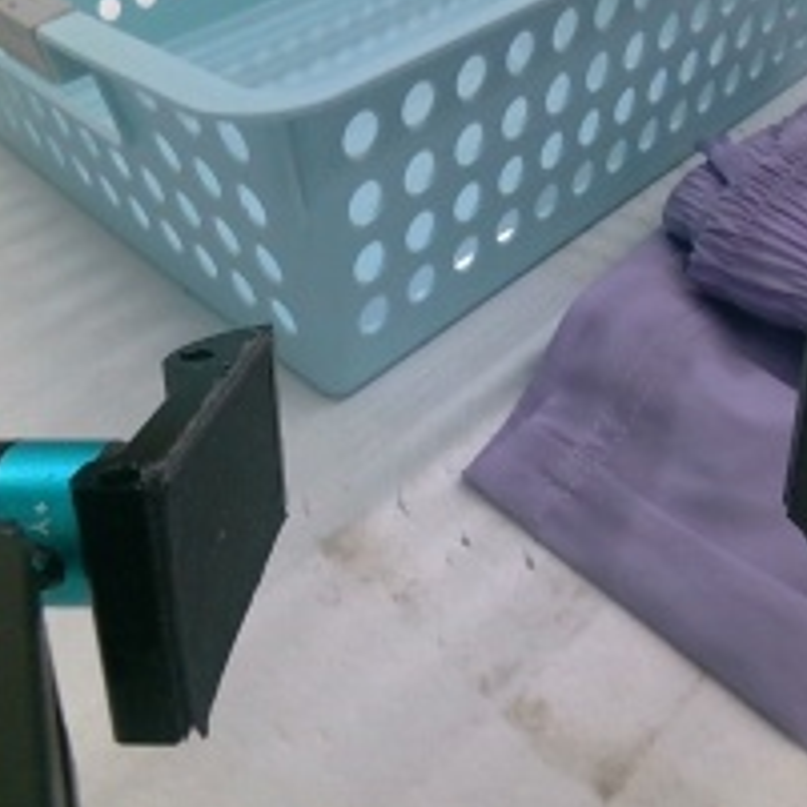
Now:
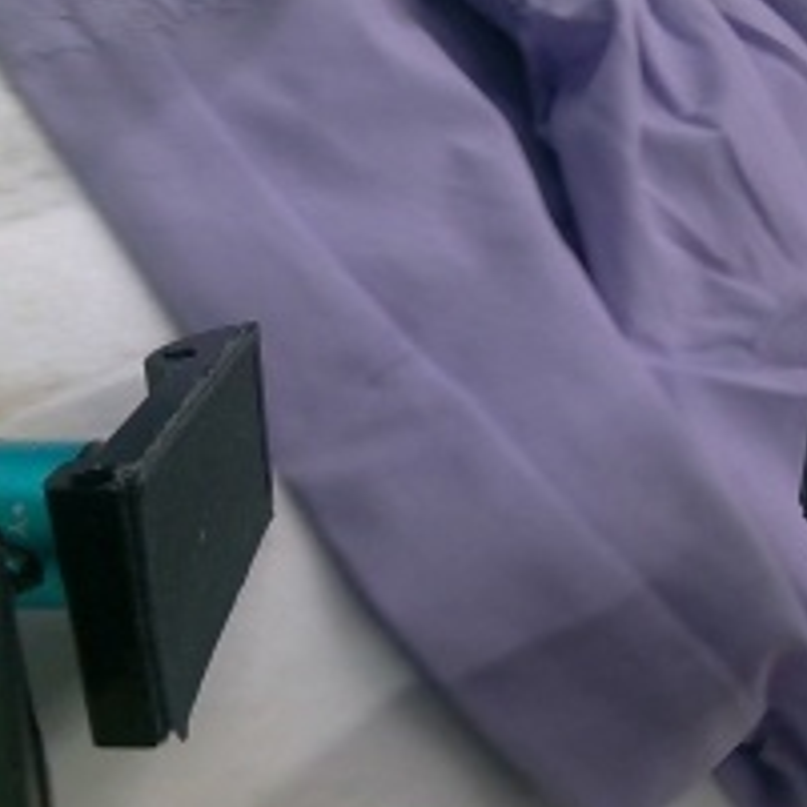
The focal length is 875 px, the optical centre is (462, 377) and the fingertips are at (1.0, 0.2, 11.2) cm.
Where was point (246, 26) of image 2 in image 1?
[654, 439]
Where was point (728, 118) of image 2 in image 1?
out of view
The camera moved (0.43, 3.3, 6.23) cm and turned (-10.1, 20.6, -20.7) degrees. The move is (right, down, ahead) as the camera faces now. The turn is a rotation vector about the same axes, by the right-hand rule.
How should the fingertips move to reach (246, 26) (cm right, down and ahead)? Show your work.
Same point in image 1: (654, 439)
Lens distortion: small
With the camera's turn undone = (654, 439) rotated by (10.1, -20.6, 20.7) degrees = (335, 293)
Disparity in y = 293 - 26 = 267 px
Pixels from centre = 293 - 377 = -84 px
Depth = (focal length * move down - pixels from centre * move ahead) / disparity = (875 * 3.3 - (-84) * 6.23) / 267 = (2887.5 - (-523.32)) / 267 = 3410.82 / 267 = 12.8 cm
Right of the camera = (x - centre x) * depth / focal length = (246 - 462) * 12.8 / 875 = -3.2 cm
Down from the camera = (y - centre y) * depth / focal length = (26 - 377) * 12.8 / 875 = -5.1 cm
From the fingertips = (right, down, depth) - fingertips = (-3.2, -5.1, 12.8) - (1.0, 0.2, 11.2) = (-4.2, -5.3, 1.6) cm
Between the fingers? no
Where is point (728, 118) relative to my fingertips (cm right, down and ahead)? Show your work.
Same point in image 1: out of view, so can't triangulate
Depth: about 14.9 cm
Right of the camera = (x - centre x) * depth / focal length = (728 - 462) * 14.9 / 875 = 4.5 cm
Down from the camera = (y - centre y) * depth / focal length = (118 - 377) * 14.9 / 875 = -4.4 cm
From the fingertips = (right, down, depth) - fingertips = (4.5, -4.4, 14.9) - (1.0, 0.2, 11.2) = (3.5, -4.6, 3.7) cm
Between the fingers? no
